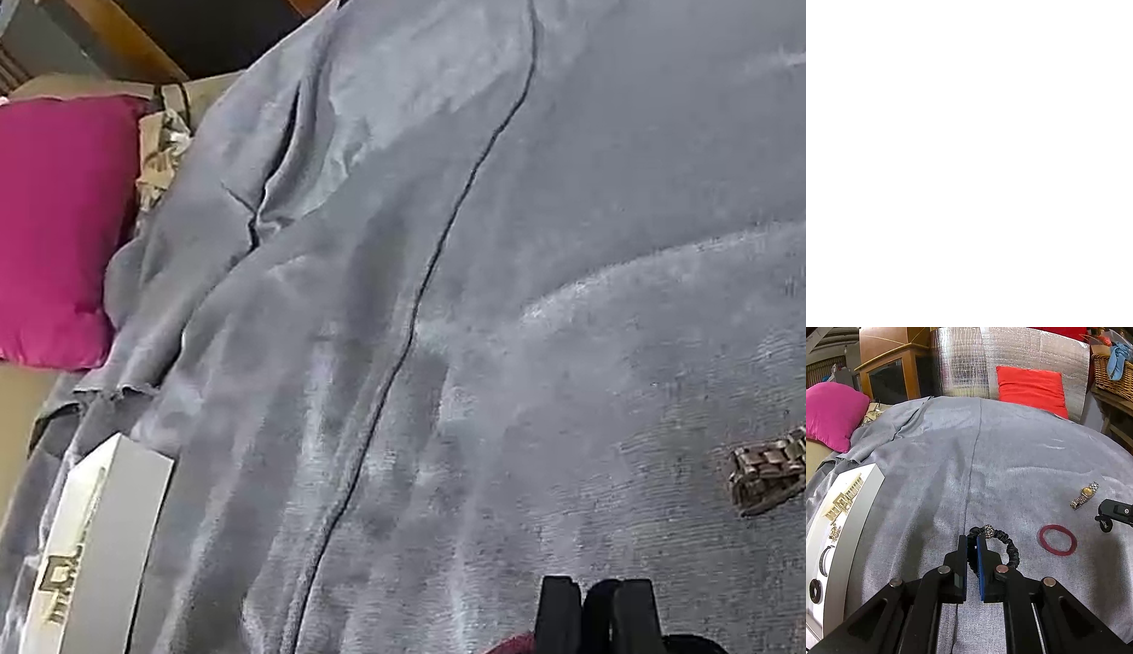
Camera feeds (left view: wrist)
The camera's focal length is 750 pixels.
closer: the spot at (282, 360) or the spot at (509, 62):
spot at (282, 360)
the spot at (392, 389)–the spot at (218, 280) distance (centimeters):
37.8
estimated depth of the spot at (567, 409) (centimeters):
25.3
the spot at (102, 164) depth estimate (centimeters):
79.7
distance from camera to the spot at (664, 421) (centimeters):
21.6
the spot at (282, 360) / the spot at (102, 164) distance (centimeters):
49.6
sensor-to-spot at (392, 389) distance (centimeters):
34.5
